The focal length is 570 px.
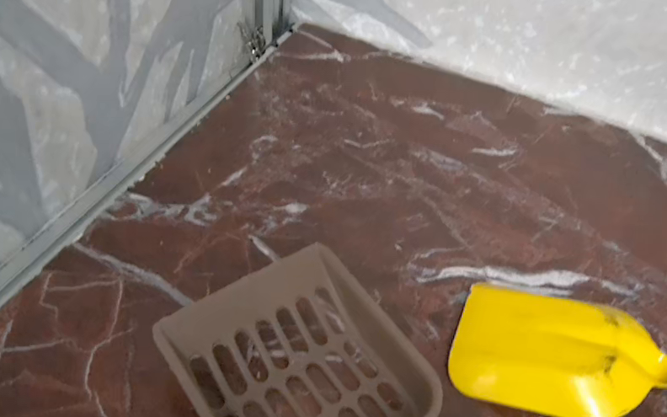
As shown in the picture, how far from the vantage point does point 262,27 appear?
1.694 feet

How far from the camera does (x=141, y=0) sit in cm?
39.5

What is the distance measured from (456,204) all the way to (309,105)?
0.419ft

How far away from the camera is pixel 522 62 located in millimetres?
474

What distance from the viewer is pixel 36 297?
0.270 m

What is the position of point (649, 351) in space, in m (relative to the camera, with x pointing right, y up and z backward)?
(0.143, -0.061, -0.245)

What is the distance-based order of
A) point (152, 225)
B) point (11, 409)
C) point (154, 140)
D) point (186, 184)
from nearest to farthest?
point (11, 409), point (152, 225), point (186, 184), point (154, 140)

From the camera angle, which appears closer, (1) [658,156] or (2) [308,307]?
(2) [308,307]

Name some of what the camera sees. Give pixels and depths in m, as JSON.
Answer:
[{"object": "yellow scoop", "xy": [544, 366], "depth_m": 0.245}, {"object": "brown slotted scoop", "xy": [300, 387], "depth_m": 0.250}]

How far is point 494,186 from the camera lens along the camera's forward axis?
1.188 ft

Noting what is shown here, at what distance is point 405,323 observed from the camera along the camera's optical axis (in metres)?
0.279

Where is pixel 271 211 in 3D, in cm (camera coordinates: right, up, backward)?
(-3.4, -0.3, -32.6)

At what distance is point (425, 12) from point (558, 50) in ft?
0.372

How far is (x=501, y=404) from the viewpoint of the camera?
25.2cm

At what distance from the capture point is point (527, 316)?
0.267m

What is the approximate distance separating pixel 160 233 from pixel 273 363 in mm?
97

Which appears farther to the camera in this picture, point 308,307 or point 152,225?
point 152,225

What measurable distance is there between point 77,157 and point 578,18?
14.85 inches
